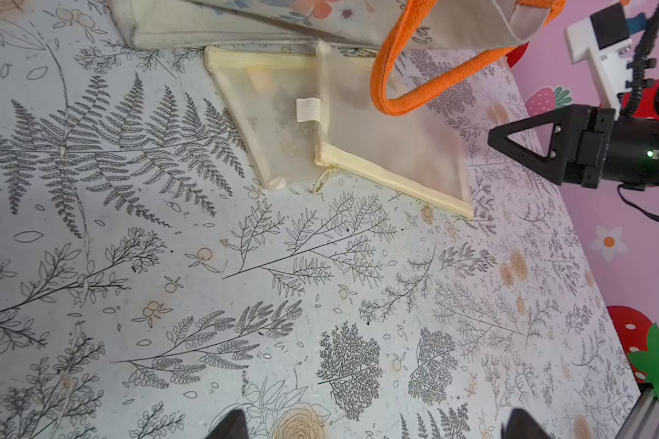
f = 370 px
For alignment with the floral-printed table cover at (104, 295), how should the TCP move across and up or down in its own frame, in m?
left: 0.149, down: 0.038
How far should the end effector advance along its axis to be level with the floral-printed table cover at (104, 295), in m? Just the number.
0.096
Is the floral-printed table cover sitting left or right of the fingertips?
left
